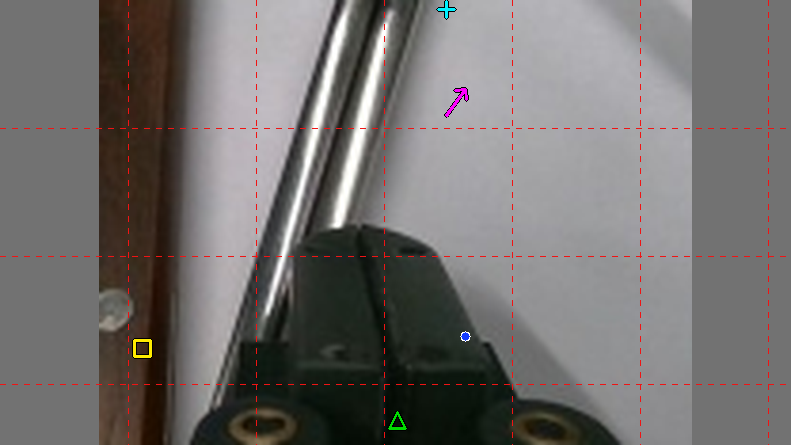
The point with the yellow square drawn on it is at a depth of 10.5 centimetres.
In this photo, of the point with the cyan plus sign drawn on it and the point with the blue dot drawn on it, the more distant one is the point with the cyan plus sign drawn on it.
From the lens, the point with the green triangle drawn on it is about 7.1 centimetres away.
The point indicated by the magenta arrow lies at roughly 13.2 centimetres from the camera.
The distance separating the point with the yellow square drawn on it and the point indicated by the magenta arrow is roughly 6.3 centimetres.
